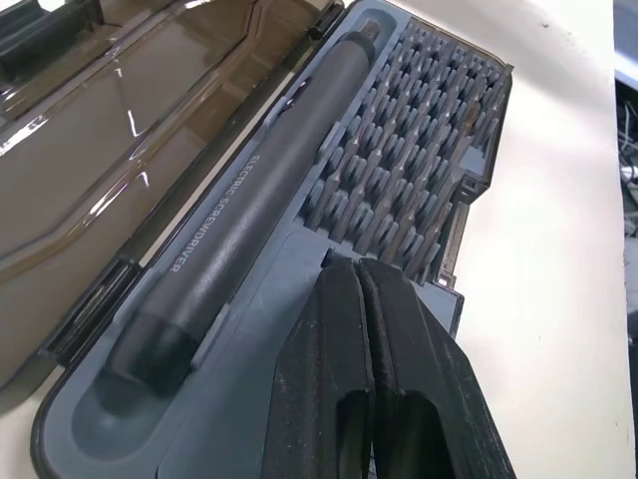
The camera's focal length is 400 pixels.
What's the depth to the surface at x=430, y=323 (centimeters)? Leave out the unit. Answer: 6.9
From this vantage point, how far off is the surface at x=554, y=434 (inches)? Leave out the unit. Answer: 4.5
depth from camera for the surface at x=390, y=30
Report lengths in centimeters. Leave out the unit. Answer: 17.2
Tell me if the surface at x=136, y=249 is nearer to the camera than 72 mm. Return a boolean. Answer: False
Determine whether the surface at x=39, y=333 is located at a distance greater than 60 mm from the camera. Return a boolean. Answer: True
